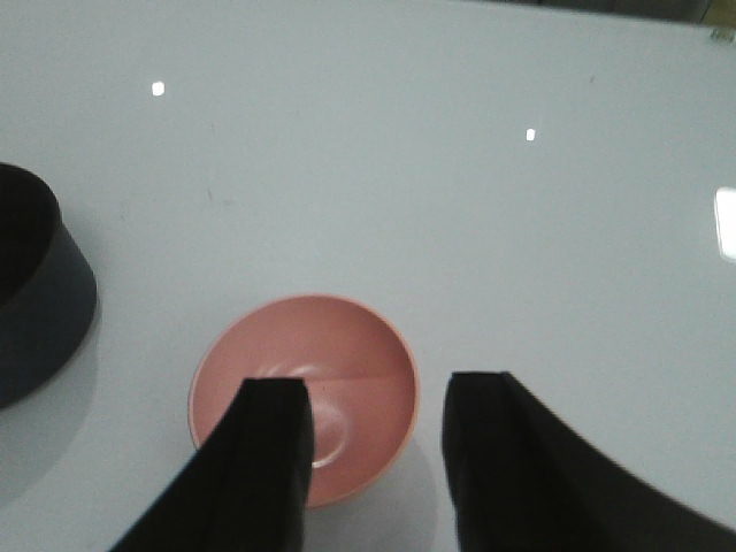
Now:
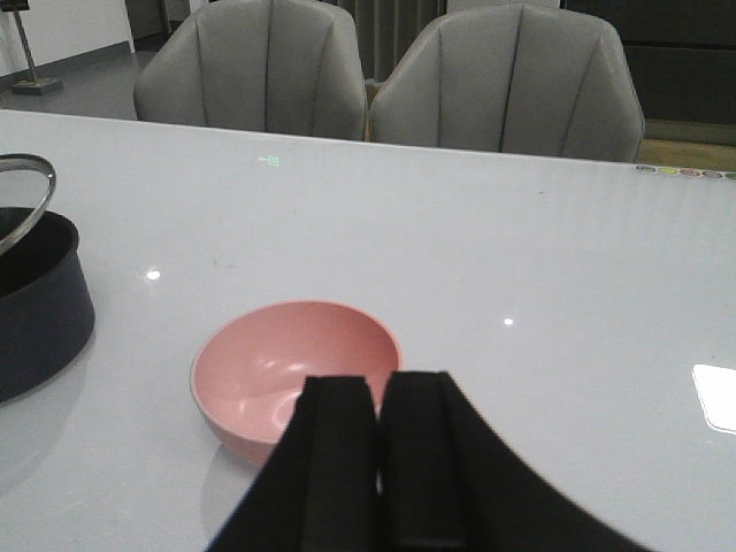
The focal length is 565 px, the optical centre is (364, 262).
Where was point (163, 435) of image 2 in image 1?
[170, 439]
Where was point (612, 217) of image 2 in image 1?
[667, 123]
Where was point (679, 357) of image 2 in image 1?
[723, 332]
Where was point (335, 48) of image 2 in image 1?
out of view
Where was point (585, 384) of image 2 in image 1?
[617, 371]
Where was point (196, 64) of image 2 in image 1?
out of view
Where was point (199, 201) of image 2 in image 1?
[185, 103]
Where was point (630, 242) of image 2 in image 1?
[685, 161]
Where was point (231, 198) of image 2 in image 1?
[222, 97]
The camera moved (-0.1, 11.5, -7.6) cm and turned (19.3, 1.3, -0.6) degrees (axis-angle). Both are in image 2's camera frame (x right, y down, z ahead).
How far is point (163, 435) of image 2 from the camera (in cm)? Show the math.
Same point in image 1: (170, 439)
Lens distortion: small
With the camera's turn undone = (170, 439) rotated by (-19.3, -1.3, 0.6) degrees = (113, 683)
Parallax in y = 683 − 435 = 248 px
Pixels from centre = 683 − 262 = 421 px
Depth = (focal length × move down − pixels from centre × move ahead) ÷ parallax = (565 × 11.5 − 421 × (-7.6)) ÷ 248 = (6497.5 − (-3199.6)) ÷ 248 = 9697.1 ÷ 248 = 39.1 cm
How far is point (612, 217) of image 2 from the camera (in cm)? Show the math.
Same point in image 1: (667, 123)
Lens distortion: small
With the camera's turn undone = (667, 123) rotated by (-19.3, -1.3, 0.6) degrees = (644, 320)
Parallax in y = 320 − 217 = 103 px
Pixels from centre = 320 − 262 = 58 px
Depth = (focal length × move down − pixels from centre × move ahead) ÷ parallax = (565 × 11.5 − 58 × (-7.6)) ÷ 103 = (6497.5 − (-440.8)) ÷ 103 = 6938.3 ÷ 103 = 67.4 cm
